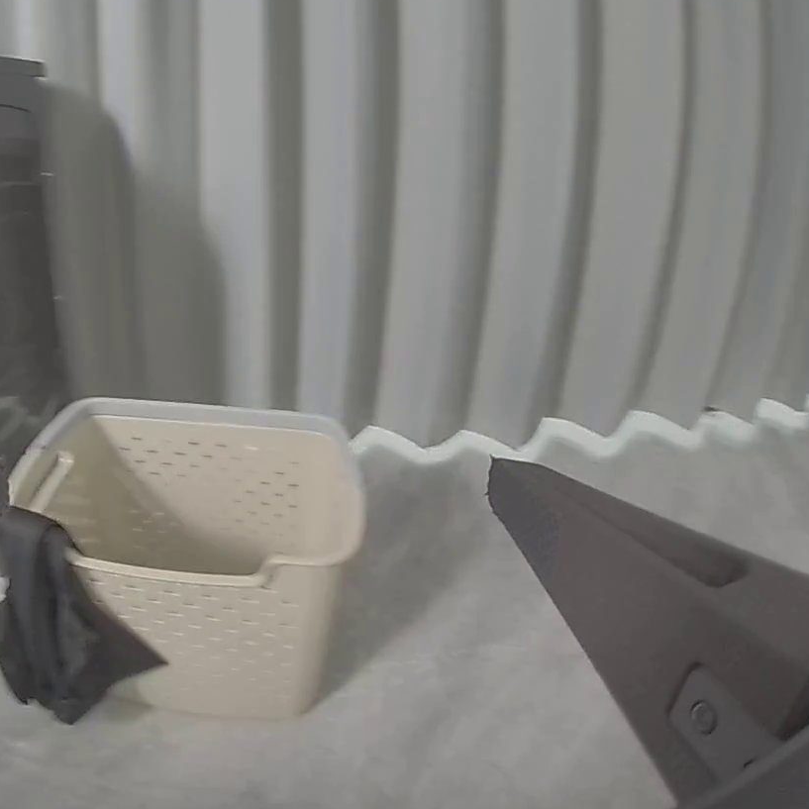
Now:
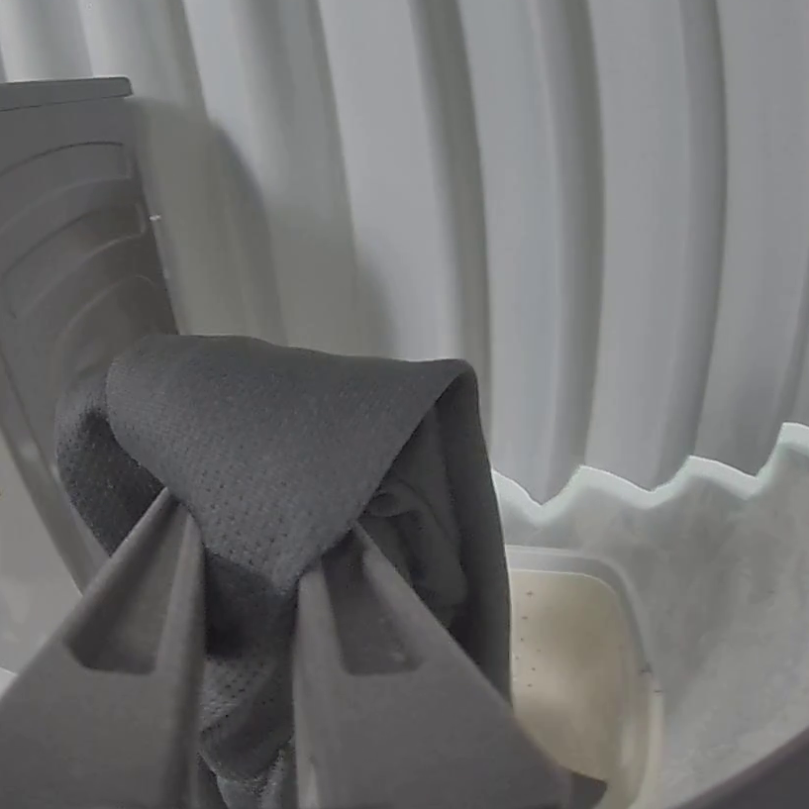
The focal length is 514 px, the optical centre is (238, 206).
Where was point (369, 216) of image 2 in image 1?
[215, 199]
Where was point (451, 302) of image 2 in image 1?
[267, 277]
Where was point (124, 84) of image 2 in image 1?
[40, 68]
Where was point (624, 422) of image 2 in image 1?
[402, 392]
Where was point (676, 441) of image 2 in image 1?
[444, 411]
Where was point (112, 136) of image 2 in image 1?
[24, 104]
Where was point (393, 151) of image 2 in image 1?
[237, 151]
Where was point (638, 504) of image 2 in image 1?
[415, 461]
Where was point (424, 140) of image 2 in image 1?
[259, 145]
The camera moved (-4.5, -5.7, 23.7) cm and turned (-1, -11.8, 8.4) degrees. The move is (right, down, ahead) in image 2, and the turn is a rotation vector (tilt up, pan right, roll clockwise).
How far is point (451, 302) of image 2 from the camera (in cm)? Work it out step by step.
Same point in image 1: (267, 277)
Lens distortion: too large to triangulate
Depth ≈ 75.1 cm
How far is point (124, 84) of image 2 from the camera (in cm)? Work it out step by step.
Same point in image 1: (40, 68)
Lens distortion: too large to triangulate
Depth ≈ 73.5 cm
